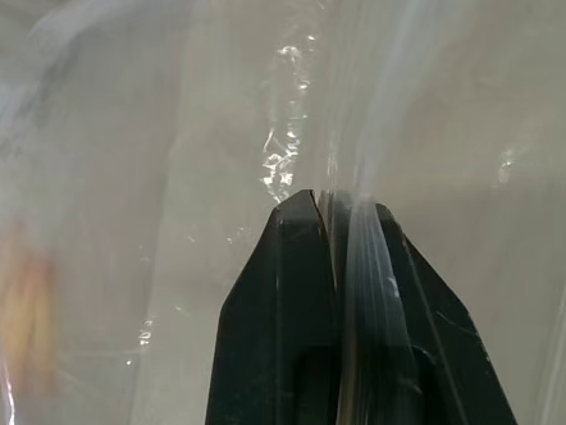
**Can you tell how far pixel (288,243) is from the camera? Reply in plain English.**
The camera is 77 millimeters from pixel (288,243).

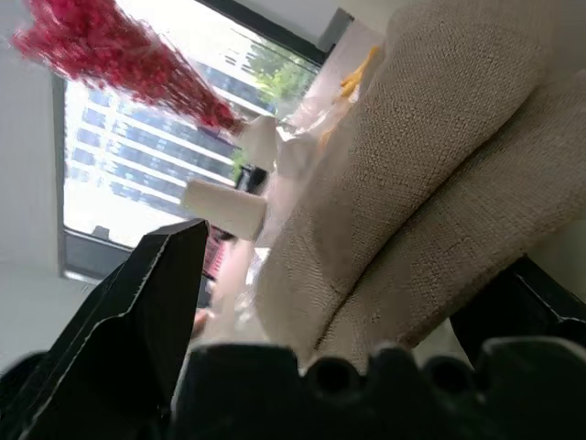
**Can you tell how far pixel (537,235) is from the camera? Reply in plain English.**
The camera is 68 millimeters from pixel (537,235).

